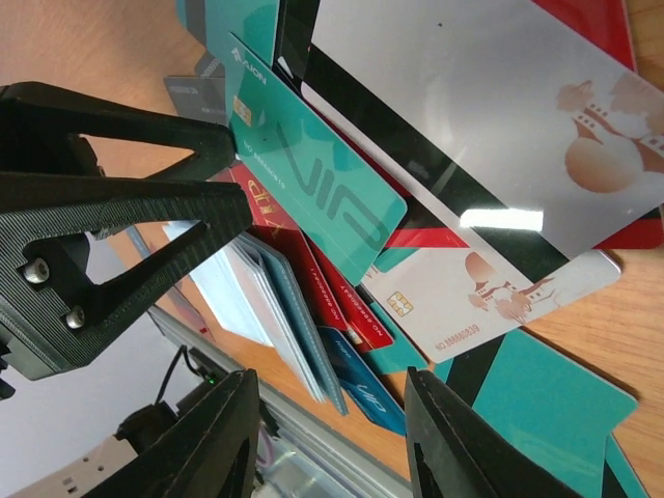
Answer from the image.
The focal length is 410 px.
Can you tell me which is farther away, point (x=251, y=416) or point (x=353, y=405)? Point (x=353, y=405)
Can you tell me which is farther away, point (x=267, y=67) or point (x=528, y=267)? Point (x=267, y=67)
Can you tell me which is farther away, point (x=241, y=93) or point (x=632, y=218)? Point (x=241, y=93)
Looking at this photo, what's the depth of point (x=452, y=460)? Measure in cm. Roughly is fine. Spell it out. Seven centimetres
Point (x=241, y=93) to point (x=267, y=67), how far? Measure in cm. Roughly is fine. Spell it out. Two centimetres
